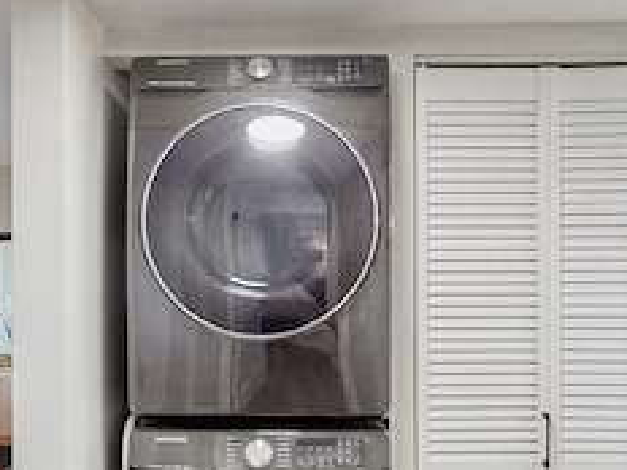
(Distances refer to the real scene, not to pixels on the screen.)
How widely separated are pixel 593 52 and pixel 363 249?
900 mm

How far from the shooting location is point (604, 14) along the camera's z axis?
2.19 metres

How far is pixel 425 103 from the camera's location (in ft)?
7.34

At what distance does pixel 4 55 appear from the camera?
5.23m

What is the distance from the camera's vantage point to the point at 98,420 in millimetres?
1993

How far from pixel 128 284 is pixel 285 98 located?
0.68 metres

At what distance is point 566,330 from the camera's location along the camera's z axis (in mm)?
2191

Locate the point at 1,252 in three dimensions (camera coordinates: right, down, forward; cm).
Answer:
(-369, 22, 854)

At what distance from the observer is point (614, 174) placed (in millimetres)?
2218

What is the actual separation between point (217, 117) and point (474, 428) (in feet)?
3.78

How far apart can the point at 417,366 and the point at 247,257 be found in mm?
604

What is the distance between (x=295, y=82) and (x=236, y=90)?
164 mm

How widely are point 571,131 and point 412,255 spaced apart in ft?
1.91

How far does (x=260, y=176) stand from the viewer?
6.70 feet

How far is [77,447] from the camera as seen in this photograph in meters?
1.81

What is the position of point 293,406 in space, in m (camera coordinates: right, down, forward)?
(-0.06, 0.48, 2.02)

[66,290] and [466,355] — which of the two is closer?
[66,290]

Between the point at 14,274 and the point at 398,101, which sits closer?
the point at 14,274

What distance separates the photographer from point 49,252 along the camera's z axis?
5.77ft

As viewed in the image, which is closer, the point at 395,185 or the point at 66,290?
the point at 66,290

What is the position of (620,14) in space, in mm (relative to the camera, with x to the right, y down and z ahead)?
(853, -612, 2187)
